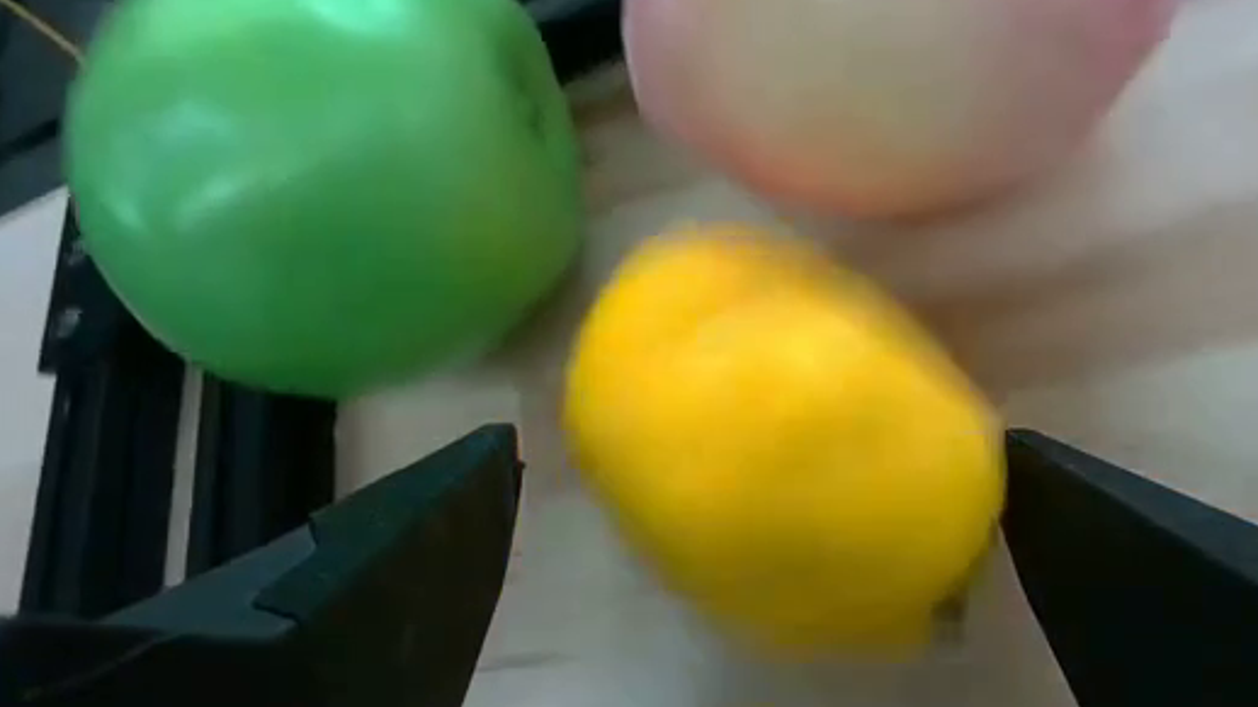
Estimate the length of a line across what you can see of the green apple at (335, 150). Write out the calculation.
Physical span ≈ 7.8 cm
Edge pixels: (79, 214), (562, 94)
Apparent span = √((562 - 79)² + (214 - 94)²) = 498 px
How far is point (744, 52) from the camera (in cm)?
10.1
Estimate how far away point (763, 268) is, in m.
0.099
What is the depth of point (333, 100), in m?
0.111
